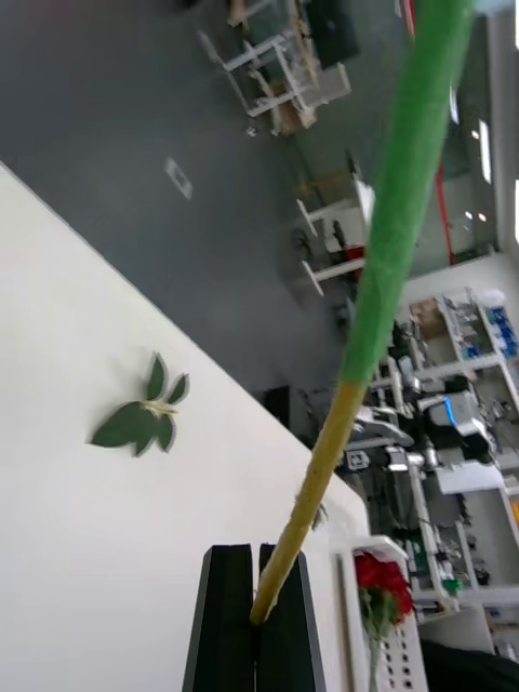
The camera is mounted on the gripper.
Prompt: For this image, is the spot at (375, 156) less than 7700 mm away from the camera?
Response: Yep

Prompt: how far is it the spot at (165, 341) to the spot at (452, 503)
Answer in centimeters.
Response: 319.4 cm

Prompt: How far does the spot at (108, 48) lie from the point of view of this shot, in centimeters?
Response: 213.3 cm

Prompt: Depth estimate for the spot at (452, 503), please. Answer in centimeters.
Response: 310.3 cm

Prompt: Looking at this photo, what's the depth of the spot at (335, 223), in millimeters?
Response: 4702 mm

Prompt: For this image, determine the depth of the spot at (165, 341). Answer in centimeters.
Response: 57.2 cm

